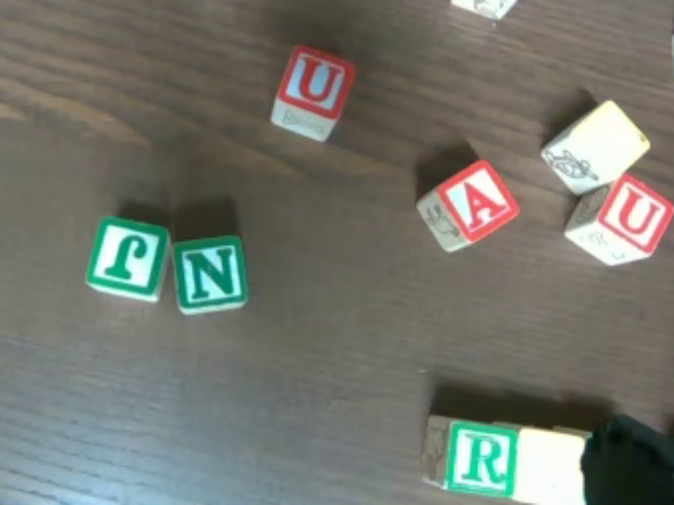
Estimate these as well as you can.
Which way the green-faced cube seen at (129, 246) moves to reach the green-edged cube seen at (472, 450), left or right in the image: right.
The way the green-edged cube seen at (472, 450) must go, vertically in the frame, to land at the green-faced cube seen at (129, 246) is up.
